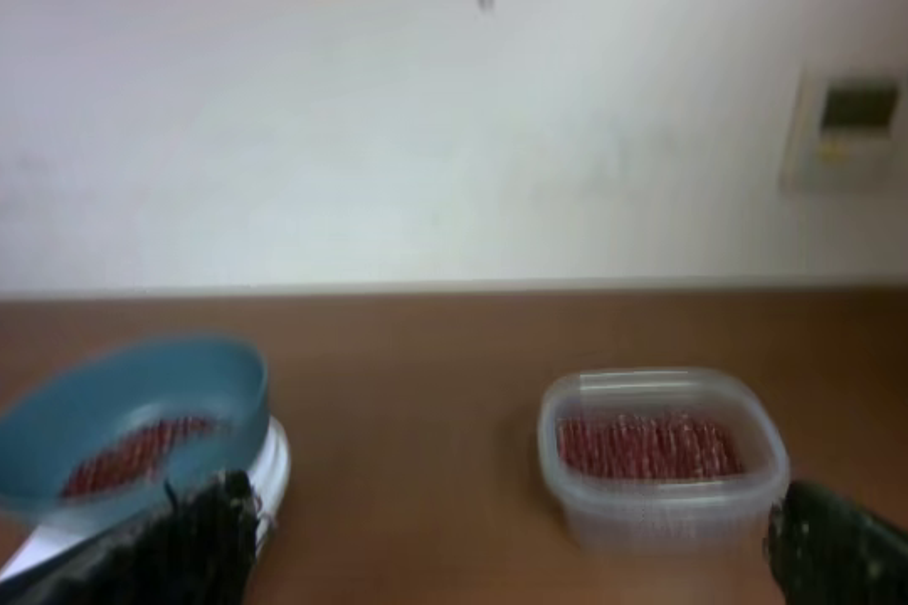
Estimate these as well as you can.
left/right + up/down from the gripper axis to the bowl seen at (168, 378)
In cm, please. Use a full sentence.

The alignment correction needed for the bowl seen at (168, 378) in the gripper's frame is 28.8 cm left and 16.9 cm down.

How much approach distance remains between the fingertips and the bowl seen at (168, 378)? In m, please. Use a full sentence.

The approach-axis offset between the TCP and the bowl seen at (168, 378) is 0.299 m.

